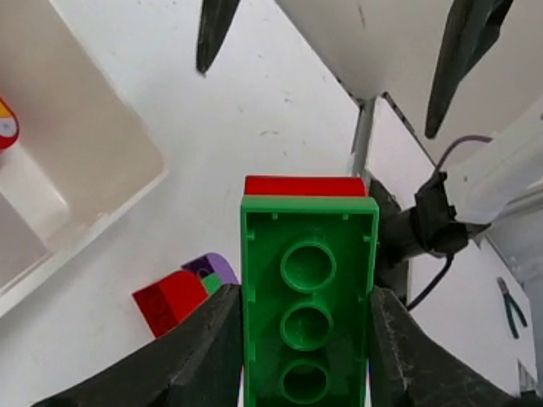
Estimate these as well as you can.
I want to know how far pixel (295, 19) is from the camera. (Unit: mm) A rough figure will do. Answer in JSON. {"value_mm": 906}
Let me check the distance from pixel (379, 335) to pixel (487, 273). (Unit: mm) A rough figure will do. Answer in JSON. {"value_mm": 1045}
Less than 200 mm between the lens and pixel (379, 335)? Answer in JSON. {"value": true}
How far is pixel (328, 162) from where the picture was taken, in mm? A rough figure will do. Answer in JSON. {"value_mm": 746}
